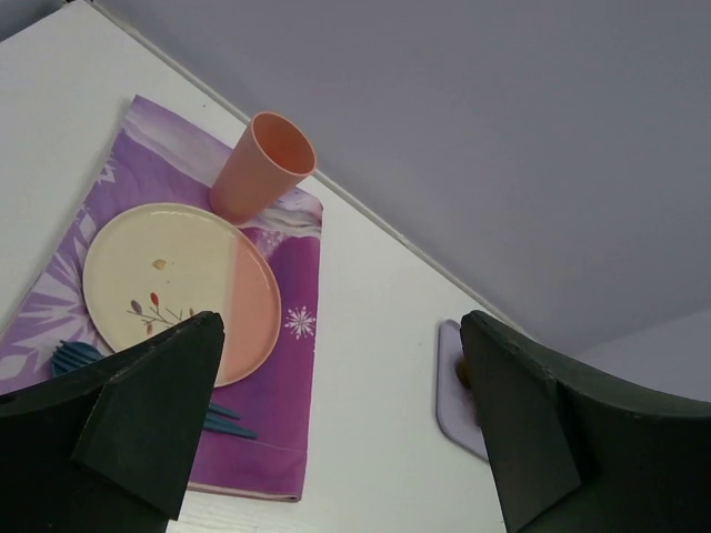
How far back from the lens is the spot at pixel column 460, row 71 in centimeters? Answer in a sentence.
The distance between the lens and the spot at pixel column 460, row 71 is 61.6 centimetres.
Tell me: the spot at pixel column 518, row 149 or the spot at pixel column 237, row 372, which is nearer the camera? Answer in a sentence.
The nearer to the camera, of the spot at pixel column 518, row 149 and the spot at pixel column 237, row 372, is the spot at pixel column 237, row 372.
What depth does the camera see the spot at pixel column 619, row 167 at in centimeters? Answer in a sentence.
In this image, the depth of the spot at pixel column 619, row 167 is roughly 69.2 centimetres.
In three-dimensional space, how far apart are the spot at pixel column 619, row 167 and the spot at pixel column 218, row 337 in centimeters? Answer in a sentence.
The straight-line distance between the spot at pixel column 619, row 167 and the spot at pixel column 218, row 337 is 74.2 centimetres.
Report the depth value at the spot at pixel column 461, row 71. (in centimeters) Answer in a sentence.
As far as I can tell, the spot at pixel column 461, row 71 is 61.6 centimetres from the camera.
Hey, which is nearer the camera, the spot at pixel column 218, row 337 or the spot at pixel column 446, row 203? Answer in a sentence.
Out of the spot at pixel column 218, row 337 and the spot at pixel column 446, row 203, closest to the camera is the spot at pixel column 218, row 337.
